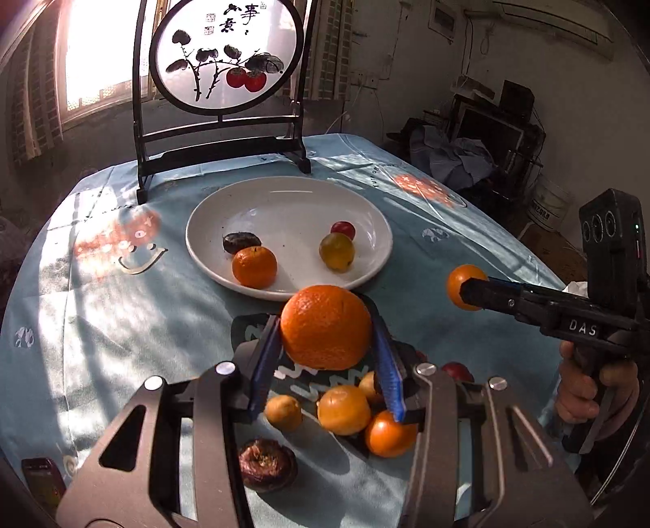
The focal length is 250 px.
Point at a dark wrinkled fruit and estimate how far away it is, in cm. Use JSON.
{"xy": [235, 243], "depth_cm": 25.6}
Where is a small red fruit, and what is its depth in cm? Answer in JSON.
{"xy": [459, 371], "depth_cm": 16.9}
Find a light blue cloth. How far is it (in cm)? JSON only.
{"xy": [118, 316], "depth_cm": 19.1}
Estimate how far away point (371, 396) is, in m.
0.17
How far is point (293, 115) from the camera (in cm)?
48.9
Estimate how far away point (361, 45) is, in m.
0.93
